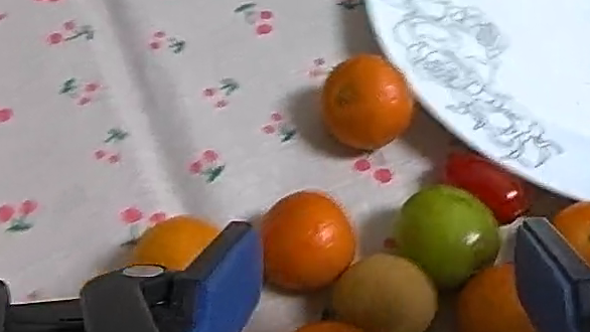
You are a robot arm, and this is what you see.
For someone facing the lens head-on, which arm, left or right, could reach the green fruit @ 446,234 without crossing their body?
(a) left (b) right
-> a
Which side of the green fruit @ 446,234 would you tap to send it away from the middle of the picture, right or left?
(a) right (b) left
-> b
